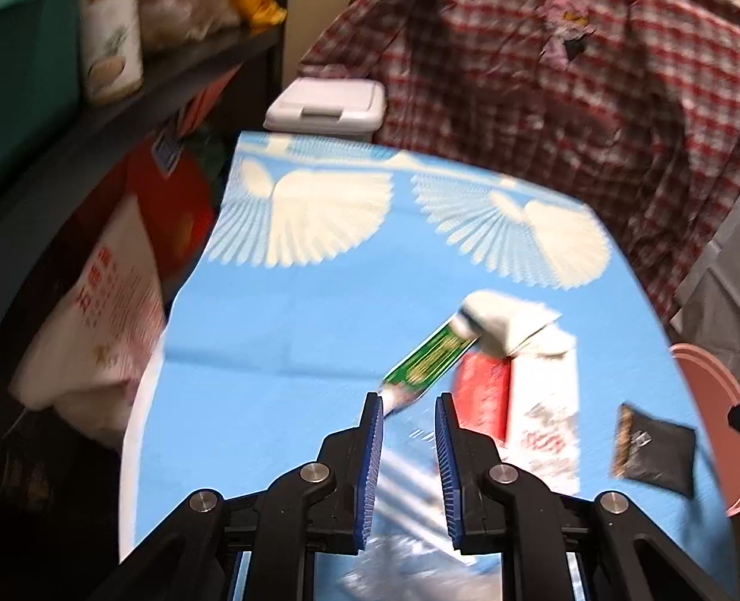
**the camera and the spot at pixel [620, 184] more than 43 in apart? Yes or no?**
No

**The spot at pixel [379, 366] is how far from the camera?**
10.2 in

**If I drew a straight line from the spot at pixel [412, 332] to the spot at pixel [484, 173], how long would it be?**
10.5 in

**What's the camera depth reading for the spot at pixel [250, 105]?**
26.4 in

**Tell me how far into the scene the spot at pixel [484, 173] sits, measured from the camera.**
17.2 in

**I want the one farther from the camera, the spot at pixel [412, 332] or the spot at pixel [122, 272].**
The spot at pixel [122, 272]

